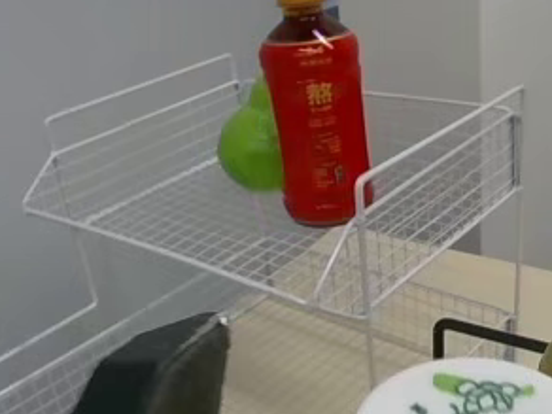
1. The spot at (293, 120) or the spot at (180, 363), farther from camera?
the spot at (293, 120)
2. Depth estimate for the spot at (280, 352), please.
63.0 centimeters
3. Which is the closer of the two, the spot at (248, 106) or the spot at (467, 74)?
the spot at (248, 106)
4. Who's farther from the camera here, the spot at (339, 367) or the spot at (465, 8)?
the spot at (465, 8)
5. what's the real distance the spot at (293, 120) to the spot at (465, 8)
44.9 centimeters
